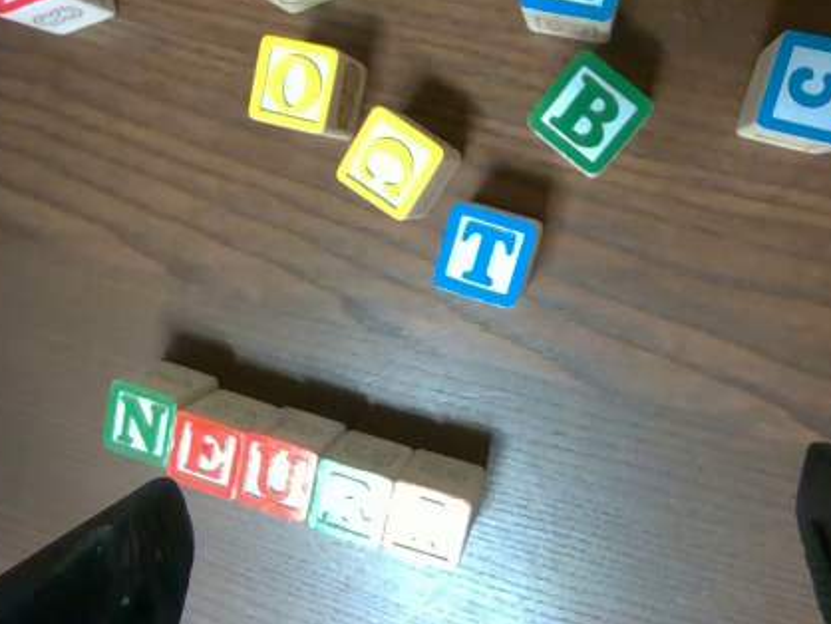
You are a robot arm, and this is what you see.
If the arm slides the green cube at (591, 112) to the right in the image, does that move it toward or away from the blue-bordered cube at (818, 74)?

toward

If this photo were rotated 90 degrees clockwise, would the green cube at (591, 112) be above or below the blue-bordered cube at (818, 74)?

above

